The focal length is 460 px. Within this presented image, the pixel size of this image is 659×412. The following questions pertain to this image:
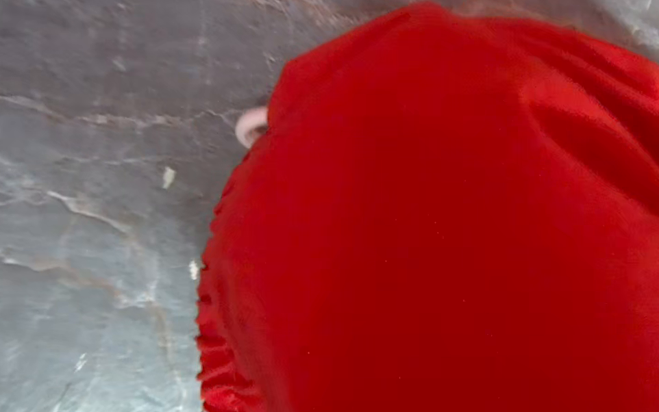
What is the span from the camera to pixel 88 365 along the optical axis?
163 millimetres

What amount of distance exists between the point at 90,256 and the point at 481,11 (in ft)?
0.51

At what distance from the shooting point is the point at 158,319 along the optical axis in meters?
0.16

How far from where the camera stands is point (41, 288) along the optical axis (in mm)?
160

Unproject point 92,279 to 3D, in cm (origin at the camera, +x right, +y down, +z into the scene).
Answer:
(-7.1, 2.1, 16.1)

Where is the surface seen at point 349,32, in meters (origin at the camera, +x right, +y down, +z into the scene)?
(0.008, -0.057, 0.162)

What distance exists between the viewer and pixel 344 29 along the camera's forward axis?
0.534ft

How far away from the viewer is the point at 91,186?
0.522 ft

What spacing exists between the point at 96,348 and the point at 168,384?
0.079 feet

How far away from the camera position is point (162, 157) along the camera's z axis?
0.16 m

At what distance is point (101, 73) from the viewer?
0.517 feet

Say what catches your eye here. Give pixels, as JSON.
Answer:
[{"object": "red shorts", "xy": [544, 321]}]

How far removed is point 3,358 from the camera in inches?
6.32

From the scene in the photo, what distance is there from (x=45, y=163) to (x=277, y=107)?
0.07 meters

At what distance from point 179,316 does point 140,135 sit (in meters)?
0.06
